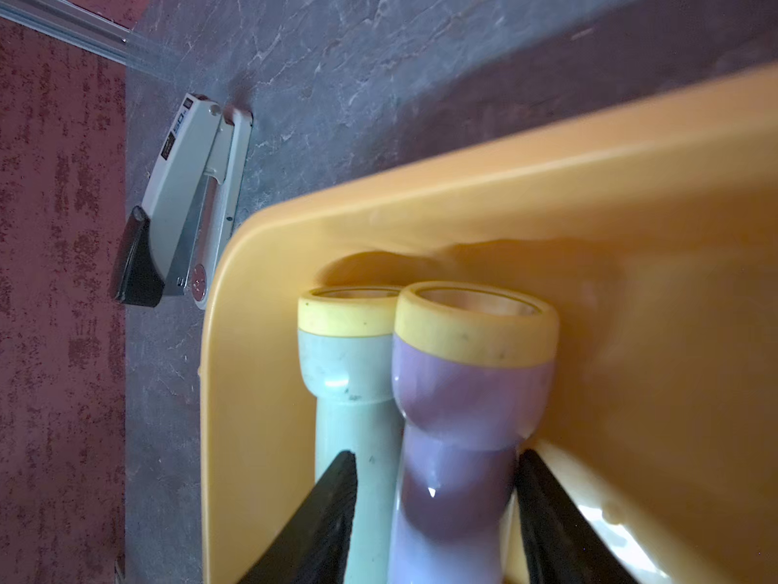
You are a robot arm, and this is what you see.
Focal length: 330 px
> If the lilac flashlight at 470,384 is dragged toward the pale green flashlight at 346,374, which side of the lilac flashlight at 470,384 trails, left or right?
right
> Suppose the image is rotated 180 degrees. Which of the pale green flashlight at 346,374 or the grey-white stapler at 193,202 would end up nearer the top edge?
the pale green flashlight
> Sweeping the pale green flashlight at 346,374 farther from the lilac flashlight at 470,384: fingers go on which side of the pale green flashlight at 346,374, right or left, in the camera view?
right
> Suppose I mirror this picture across its vertical axis. Would the grey-white stapler at 193,202 then appear on the left or right?
right
